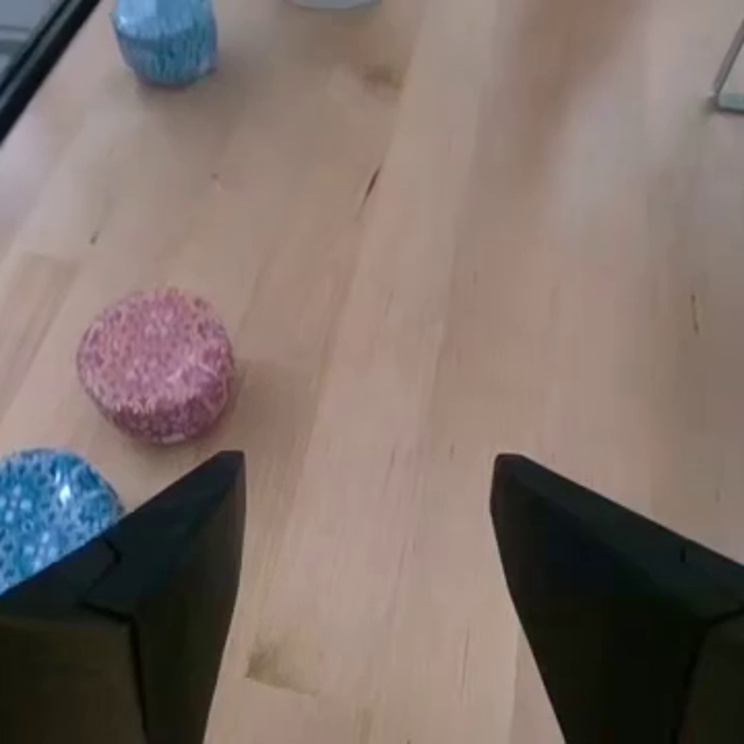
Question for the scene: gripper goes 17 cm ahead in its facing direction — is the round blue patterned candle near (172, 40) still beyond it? yes
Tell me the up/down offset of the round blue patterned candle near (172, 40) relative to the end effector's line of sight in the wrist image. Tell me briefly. Just 9.8 cm up.
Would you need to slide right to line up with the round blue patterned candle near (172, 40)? no
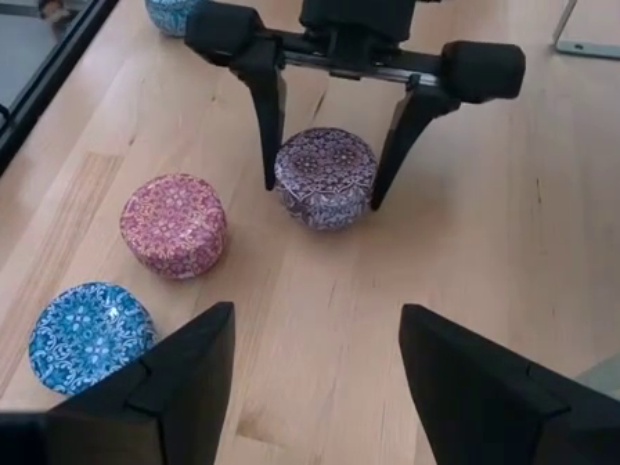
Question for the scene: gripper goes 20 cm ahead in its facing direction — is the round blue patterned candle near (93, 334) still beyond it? no
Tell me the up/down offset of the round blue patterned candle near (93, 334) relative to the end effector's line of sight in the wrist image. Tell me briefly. Just 7.1 cm down.
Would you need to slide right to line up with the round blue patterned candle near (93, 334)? no
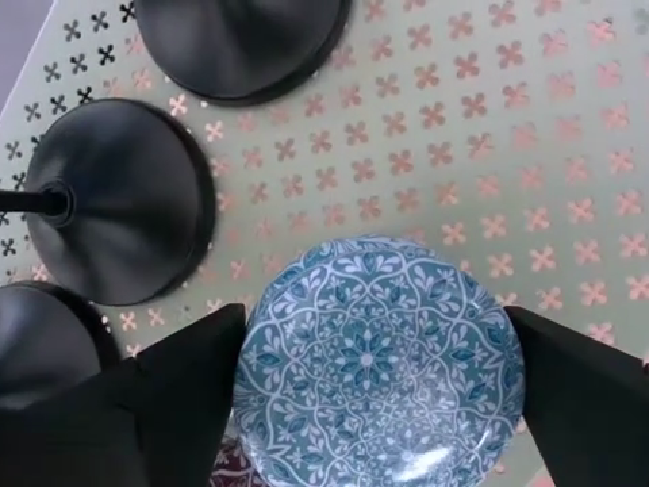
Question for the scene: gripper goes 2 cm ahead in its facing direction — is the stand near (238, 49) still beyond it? yes
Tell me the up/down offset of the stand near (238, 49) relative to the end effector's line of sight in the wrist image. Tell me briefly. Just 6.6 cm up.
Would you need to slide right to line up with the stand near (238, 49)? no
